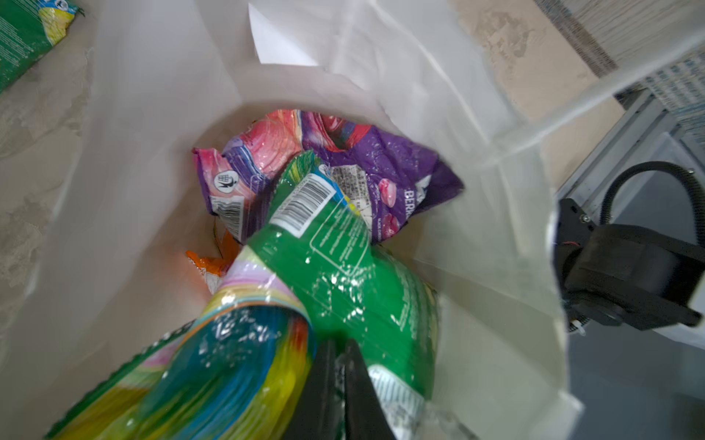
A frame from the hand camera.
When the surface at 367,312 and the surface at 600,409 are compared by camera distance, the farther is the surface at 600,409.
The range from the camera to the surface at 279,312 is 0.092 m.
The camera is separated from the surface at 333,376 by 0.076 m.
